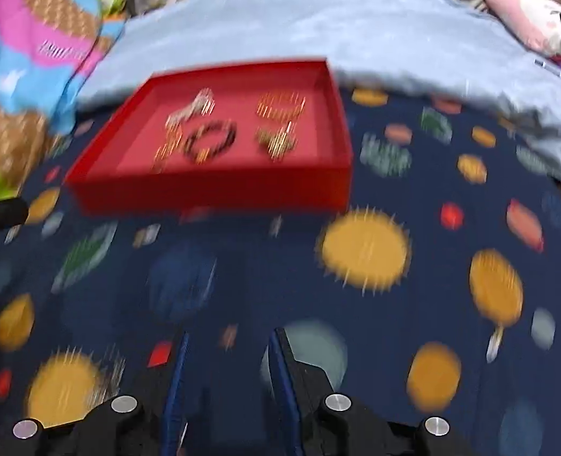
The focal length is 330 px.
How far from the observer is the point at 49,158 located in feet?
1.274

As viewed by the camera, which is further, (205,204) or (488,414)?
(205,204)

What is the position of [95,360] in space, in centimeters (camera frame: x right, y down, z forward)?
(-12.2, 8.8, 18.3)

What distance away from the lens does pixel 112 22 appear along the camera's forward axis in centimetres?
66.9

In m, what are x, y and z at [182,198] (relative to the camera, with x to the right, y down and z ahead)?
(-0.078, -0.025, 0.258)

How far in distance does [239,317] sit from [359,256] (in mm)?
94

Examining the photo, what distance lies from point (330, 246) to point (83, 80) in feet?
1.676

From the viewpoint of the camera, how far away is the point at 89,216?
0.281 metres

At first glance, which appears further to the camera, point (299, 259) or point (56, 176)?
point (56, 176)

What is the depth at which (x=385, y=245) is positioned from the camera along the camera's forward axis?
0.237 metres

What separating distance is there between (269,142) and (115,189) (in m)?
0.154

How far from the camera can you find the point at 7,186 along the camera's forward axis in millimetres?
336

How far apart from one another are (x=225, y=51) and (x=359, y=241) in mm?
397

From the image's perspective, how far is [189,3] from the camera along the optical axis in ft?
2.763

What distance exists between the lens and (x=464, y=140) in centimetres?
33.7

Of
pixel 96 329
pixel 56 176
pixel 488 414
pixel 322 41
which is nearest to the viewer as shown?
pixel 488 414

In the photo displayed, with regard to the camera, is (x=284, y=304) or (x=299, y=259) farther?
(x=299, y=259)

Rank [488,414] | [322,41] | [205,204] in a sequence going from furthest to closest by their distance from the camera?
[322,41] > [205,204] > [488,414]

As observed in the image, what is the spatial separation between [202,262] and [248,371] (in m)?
0.089

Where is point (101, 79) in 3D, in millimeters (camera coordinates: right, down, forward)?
(-289, -260, 462)

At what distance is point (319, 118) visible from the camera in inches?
14.46

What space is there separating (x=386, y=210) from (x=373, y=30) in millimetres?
476

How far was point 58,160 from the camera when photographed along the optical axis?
1.233 feet
